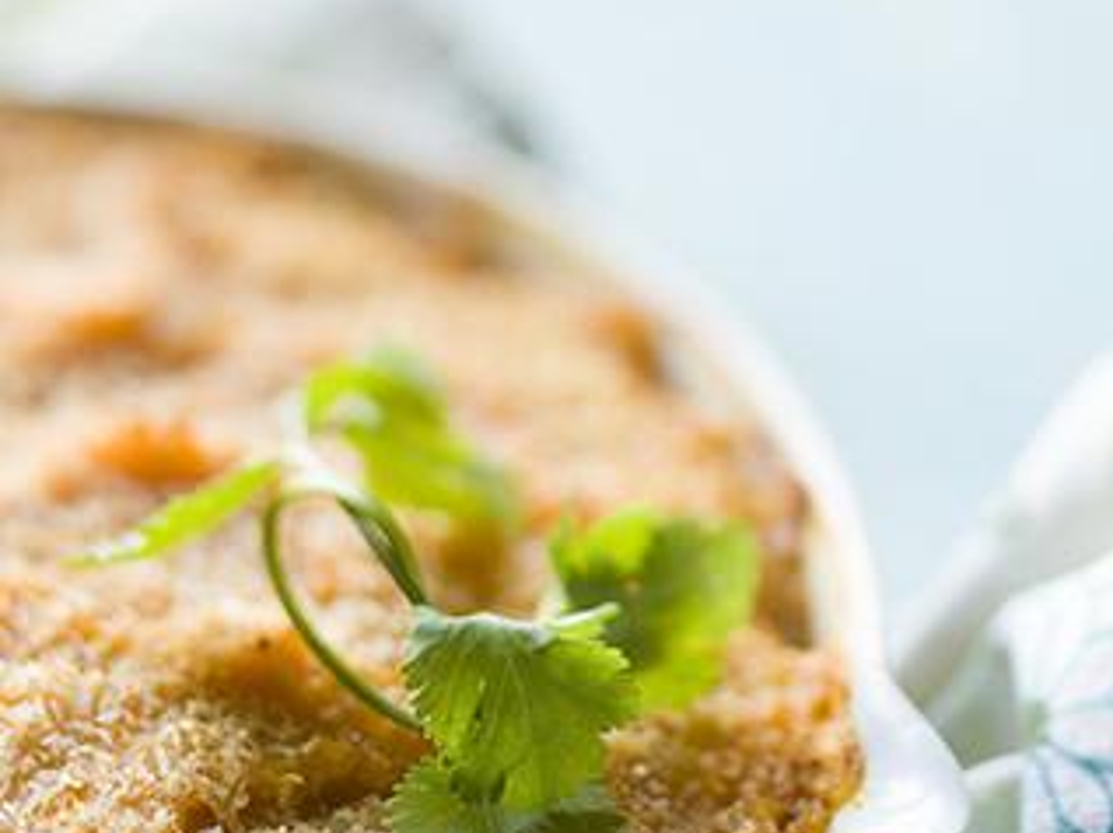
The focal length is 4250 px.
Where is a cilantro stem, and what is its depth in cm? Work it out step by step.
Pixel: (299, 610)
Edges: (309, 481), (393, 722)
Size in the image = sqrt((393 - 309)^2 + (722 - 481)^2) = 255 px
Actual size: about 2.8 cm
Depth = focal length * actual size / size in the image = 4250 * 2.8 / 255 = 46.7 cm
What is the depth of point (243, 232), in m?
0.569
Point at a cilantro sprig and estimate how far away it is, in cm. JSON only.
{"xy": [484, 677], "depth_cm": 45.2}
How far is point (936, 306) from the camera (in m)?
0.629
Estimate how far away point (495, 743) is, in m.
0.452
